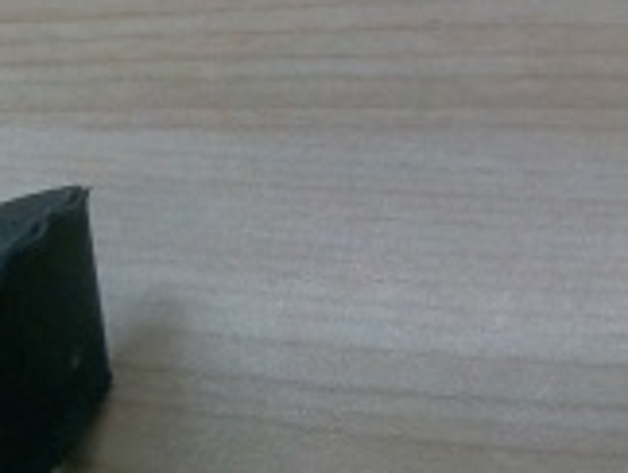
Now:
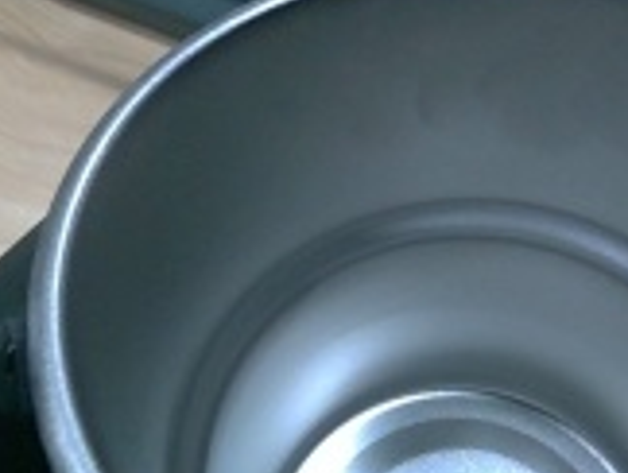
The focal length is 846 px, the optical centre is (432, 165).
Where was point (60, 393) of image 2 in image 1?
moved
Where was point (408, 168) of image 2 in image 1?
out of view
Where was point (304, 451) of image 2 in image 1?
out of view
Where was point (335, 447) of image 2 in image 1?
out of view
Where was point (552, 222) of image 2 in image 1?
out of view
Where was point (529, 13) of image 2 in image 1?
out of view
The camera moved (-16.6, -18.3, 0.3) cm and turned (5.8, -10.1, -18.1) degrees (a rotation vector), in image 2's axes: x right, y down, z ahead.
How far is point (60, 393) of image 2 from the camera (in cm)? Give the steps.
Same point in image 1: it moved, so can't triangulate
Depth by eye ≈ 5.9 cm
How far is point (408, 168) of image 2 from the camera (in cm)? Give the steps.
Same point in image 1: out of view, so can't triangulate
Depth by eye ≈ 9.8 cm
